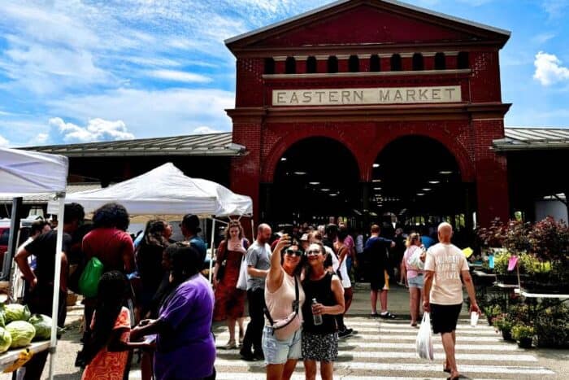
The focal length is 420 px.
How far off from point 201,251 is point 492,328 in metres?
6.14

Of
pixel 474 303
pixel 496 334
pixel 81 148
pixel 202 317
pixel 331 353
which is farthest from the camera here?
pixel 81 148

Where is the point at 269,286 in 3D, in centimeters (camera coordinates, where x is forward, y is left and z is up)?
(382, 14, -87)

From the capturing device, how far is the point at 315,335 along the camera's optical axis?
4.06 m

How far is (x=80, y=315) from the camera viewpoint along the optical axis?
9.64 meters

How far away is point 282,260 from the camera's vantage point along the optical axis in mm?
4090

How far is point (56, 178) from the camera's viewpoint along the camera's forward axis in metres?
3.75

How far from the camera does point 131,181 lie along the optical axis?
822cm

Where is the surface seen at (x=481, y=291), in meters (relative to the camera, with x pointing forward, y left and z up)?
(9.75, -4.57, -2.35)

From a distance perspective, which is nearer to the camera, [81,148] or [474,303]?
[474,303]

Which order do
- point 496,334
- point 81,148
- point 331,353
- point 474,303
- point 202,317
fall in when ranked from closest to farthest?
1. point 202,317
2. point 331,353
3. point 474,303
4. point 496,334
5. point 81,148

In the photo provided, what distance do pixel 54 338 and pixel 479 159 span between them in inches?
544

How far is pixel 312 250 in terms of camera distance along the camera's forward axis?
13.6 ft

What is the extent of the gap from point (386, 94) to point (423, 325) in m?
11.1

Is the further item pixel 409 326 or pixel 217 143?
pixel 217 143

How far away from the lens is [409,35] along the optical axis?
50.1 ft

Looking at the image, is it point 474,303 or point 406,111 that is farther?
point 406,111

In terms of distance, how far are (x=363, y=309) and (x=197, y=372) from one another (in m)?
7.57

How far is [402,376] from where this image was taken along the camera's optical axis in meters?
5.52

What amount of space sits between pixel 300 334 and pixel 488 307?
6.30 meters

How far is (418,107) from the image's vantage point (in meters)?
14.6

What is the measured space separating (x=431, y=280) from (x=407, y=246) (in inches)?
145

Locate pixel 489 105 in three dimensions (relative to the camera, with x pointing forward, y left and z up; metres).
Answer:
(14.32, -6.98, 2.88)
